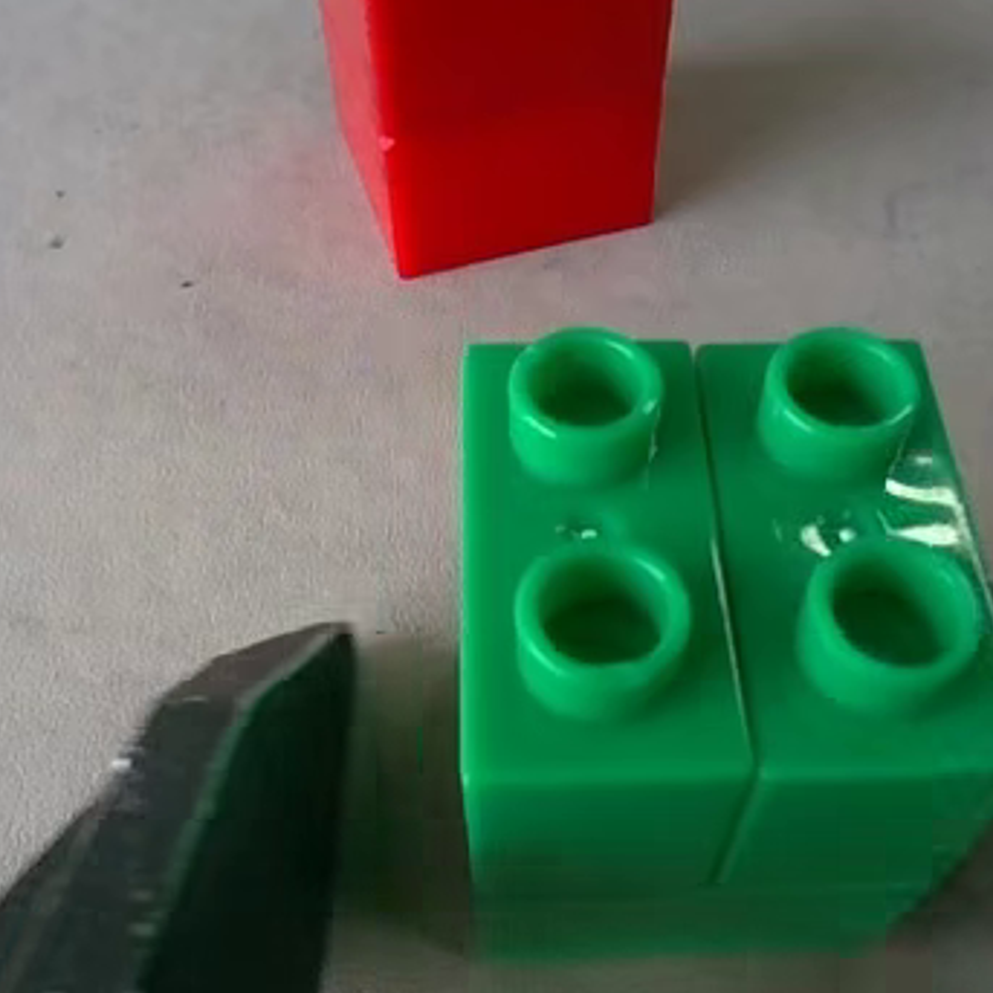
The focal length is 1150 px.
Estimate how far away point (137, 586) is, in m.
0.10
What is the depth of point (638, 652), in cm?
7.4
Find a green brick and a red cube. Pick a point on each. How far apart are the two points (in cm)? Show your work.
Green brick: at (603, 733), depth ≈ 7.1 cm
Red cube: at (493, 21), depth ≈ 10.4 cm
Gap across the image ≈ 6.2 cm
Depth gap = 10.4 - 7.1 = 3.3 cm
Straight-line distance = sqrt(gap across the image^2 + depth gap^2) = sqrt(6.2^2 + 3.3^2) = 7.0 cm
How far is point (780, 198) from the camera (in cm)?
13.1
